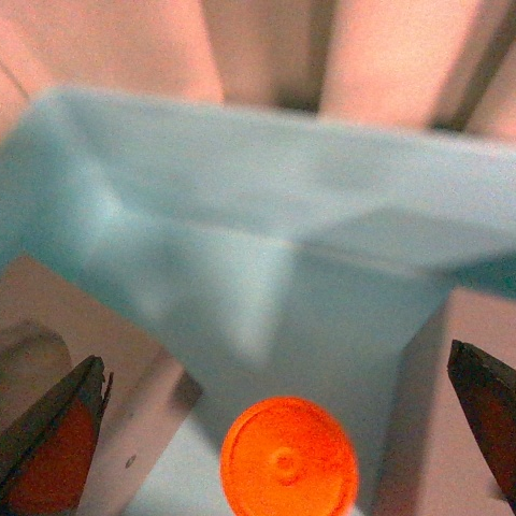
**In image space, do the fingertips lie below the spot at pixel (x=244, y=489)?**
No

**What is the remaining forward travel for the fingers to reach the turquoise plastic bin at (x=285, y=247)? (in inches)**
Approximately 6.1 in

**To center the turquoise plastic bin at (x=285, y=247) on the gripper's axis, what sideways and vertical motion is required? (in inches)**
Right by 1.1 in, down by 2.1 in

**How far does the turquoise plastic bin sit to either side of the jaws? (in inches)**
Right by 1.1 in

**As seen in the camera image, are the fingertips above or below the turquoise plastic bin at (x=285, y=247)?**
Below

